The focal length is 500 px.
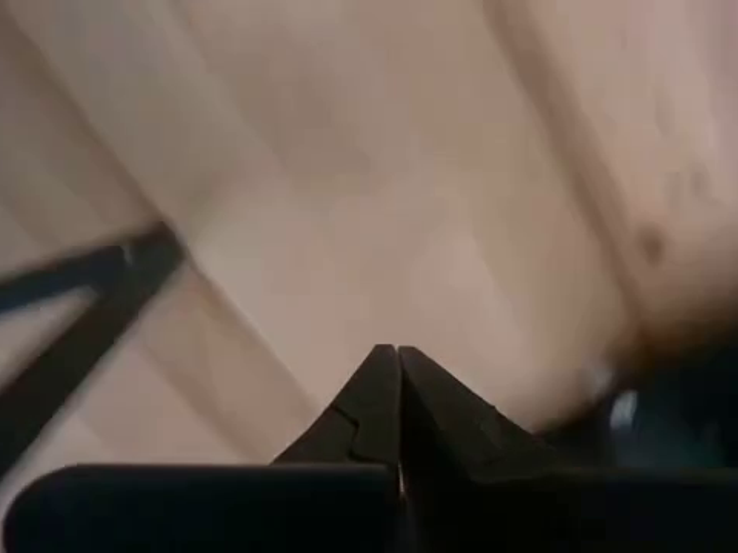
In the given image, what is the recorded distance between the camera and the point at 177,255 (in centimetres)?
18.8

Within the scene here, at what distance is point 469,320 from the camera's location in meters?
0.201

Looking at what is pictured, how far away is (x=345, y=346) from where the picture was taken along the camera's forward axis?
0.672 feet

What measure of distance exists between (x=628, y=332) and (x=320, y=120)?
5.82 inches

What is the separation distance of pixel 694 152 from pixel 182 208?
0.183 metres

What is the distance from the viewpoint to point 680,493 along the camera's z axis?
0.112 ft

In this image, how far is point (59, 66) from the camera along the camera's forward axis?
0.160 metres

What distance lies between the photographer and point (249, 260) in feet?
0.620

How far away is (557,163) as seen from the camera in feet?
0.581

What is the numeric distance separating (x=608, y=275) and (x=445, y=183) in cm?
7.5

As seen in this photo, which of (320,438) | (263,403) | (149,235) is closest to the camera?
(320,438)

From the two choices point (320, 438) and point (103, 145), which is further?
point (103, 145)

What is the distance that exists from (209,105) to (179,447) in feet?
0.498

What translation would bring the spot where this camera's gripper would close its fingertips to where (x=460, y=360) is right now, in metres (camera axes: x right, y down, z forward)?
(0.030, 0.016, 0.099)

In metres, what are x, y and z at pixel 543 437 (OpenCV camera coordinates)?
(0.078, 0.072, 0.224)

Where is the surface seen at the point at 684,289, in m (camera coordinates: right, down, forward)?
(0.124, 0.005, 0.197)

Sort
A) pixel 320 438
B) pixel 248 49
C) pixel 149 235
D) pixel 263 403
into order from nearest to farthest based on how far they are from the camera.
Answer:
pixel 320 438, pixel 248 49, pixel 149 235, pixel 263 403

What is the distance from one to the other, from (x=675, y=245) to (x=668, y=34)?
0.074 m

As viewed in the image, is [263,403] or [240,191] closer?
[240,191]

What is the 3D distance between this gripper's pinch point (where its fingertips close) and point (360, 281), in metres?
0.087

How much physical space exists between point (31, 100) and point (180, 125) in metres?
0.050

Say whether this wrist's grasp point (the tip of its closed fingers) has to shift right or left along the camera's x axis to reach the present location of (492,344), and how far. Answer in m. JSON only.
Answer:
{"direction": "right", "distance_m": 0.043}

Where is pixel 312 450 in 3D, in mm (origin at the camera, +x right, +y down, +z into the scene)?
(-7, 22, 61)

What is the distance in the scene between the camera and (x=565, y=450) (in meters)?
0.215

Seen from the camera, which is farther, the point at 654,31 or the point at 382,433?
the point at 654,31

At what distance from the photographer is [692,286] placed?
0.647 ft

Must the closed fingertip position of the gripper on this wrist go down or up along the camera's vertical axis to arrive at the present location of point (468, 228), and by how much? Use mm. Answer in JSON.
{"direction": "up", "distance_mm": 37}
